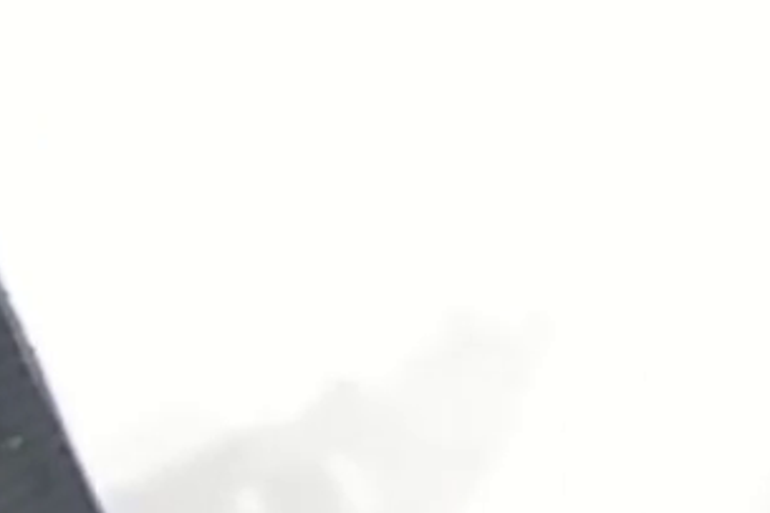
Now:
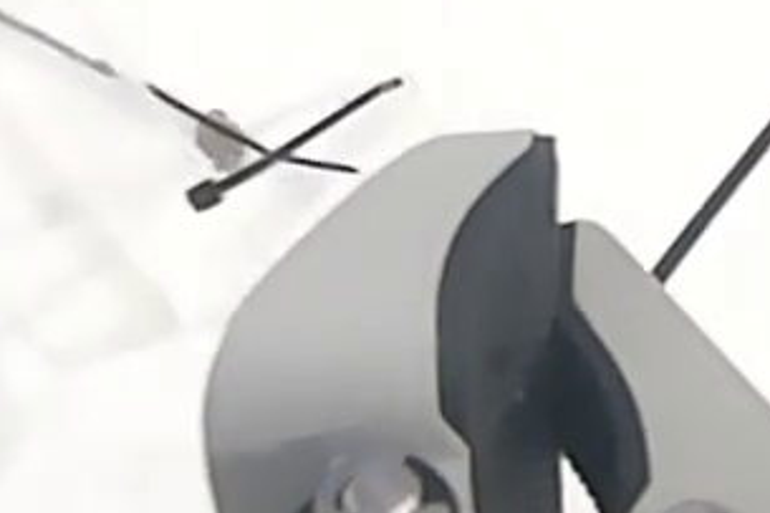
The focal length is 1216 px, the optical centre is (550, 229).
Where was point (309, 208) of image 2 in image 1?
out of view
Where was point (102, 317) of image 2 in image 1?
out of view
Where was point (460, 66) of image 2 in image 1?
out of view
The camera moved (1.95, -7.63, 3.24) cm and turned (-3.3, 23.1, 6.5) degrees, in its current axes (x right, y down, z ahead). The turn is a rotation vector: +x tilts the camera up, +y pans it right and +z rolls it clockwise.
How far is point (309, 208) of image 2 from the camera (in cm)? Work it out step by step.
Same point in image 1: out of view, so can't triangulate
Depth ≈ 26.9 cm
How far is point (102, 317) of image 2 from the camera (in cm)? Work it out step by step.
Same point in image 1: out of view, so can't triangulate
Depth ≈ 22.9 cm
